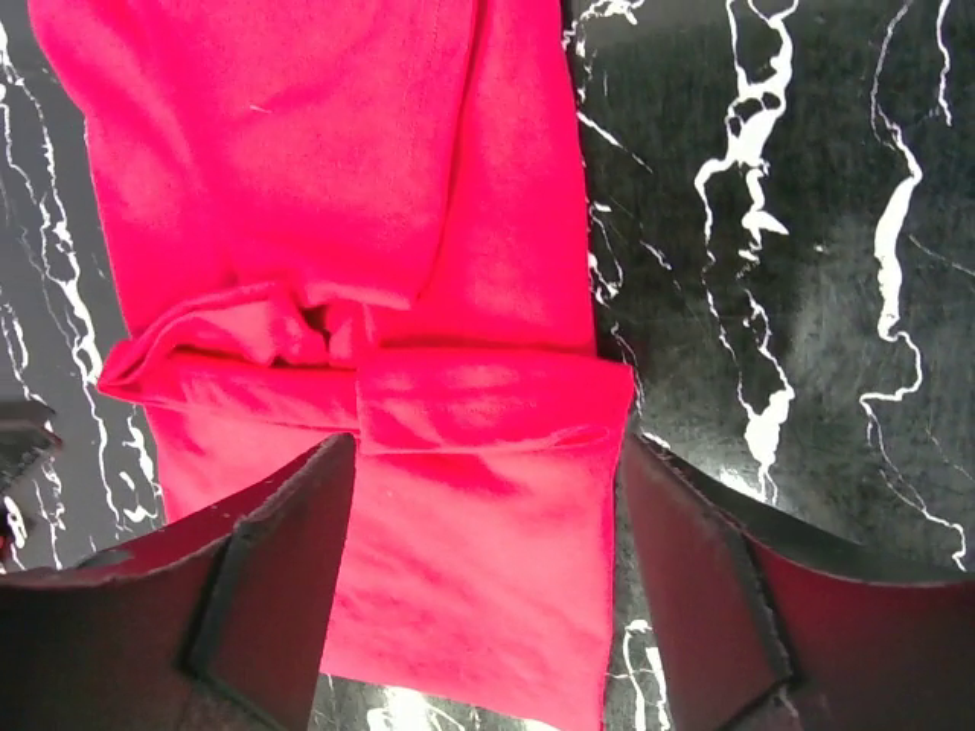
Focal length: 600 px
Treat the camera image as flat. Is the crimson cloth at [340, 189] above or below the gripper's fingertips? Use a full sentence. In the camera image, the crimson cloth at [340, 189] is above the gripper's fingertips.
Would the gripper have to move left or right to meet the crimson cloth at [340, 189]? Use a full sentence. Compared with the jaws, the crimson cloth at [340, 189] is off to the left.
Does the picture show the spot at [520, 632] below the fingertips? Yes.
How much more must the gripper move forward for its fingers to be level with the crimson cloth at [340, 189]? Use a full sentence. Depth-wise, along the approach, the crimson cloth at [340, 189] lies in front of the fingers by 11.3 cm.
